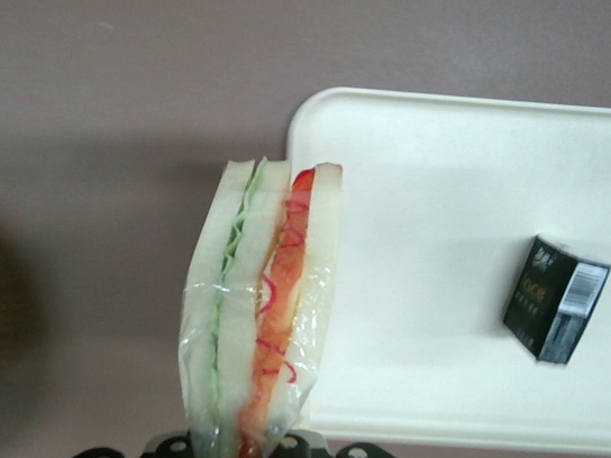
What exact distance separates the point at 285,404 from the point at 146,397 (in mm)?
279

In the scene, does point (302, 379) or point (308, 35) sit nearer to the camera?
point (302, 379)

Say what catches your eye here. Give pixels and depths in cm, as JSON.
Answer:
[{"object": "barcode", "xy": [584, 289], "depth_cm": 26.1}, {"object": "sandwich", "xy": [261, 317], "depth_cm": 12.3}, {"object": "tray", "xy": [445, 168], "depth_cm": 30.0}]

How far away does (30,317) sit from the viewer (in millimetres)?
331

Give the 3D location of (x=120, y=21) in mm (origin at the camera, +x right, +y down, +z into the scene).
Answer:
(-119, -133, 281)

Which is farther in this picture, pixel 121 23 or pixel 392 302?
pixel 392 302

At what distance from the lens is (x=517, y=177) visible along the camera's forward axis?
0.986 feet

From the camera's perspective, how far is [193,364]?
0.119 m

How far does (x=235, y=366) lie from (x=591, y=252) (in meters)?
0.300

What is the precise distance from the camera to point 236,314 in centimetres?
12.4

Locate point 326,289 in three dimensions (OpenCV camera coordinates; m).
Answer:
(0.006, 0.018, 0.132)

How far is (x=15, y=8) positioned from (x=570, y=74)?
1.179ft

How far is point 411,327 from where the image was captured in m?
0.330

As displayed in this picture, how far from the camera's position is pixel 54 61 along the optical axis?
11.30 inches

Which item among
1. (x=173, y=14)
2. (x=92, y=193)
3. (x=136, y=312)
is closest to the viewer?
(x=173, y=14)

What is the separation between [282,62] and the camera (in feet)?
0.940

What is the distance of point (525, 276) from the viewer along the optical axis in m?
0.308

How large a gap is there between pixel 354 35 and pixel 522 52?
0.358ft
